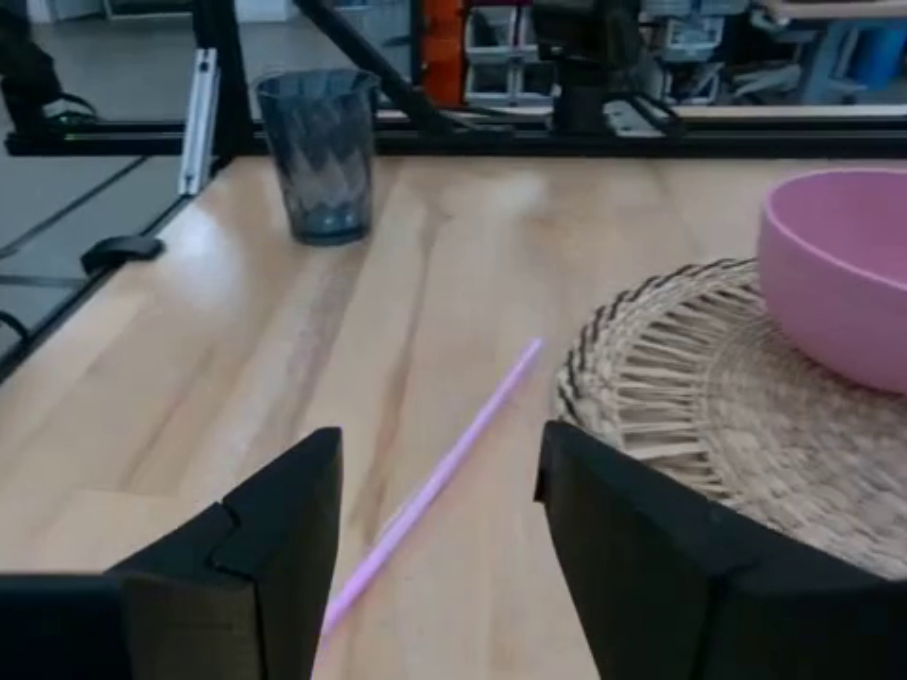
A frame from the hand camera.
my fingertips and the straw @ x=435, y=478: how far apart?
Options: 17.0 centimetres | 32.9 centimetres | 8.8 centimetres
17.0 centimetres
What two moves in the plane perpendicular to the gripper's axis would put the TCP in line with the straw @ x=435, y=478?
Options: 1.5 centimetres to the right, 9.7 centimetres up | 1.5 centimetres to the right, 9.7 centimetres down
1.5 centimetres to the right, 9.7 centimetres down
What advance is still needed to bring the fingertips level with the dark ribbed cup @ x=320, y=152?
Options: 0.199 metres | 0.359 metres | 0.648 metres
0.359 metres
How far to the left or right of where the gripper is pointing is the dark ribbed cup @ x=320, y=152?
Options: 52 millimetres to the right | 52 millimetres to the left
52 millimetres to the left
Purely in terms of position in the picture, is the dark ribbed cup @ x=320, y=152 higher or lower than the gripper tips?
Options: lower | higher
higher
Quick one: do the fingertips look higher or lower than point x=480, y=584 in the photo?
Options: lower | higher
higher
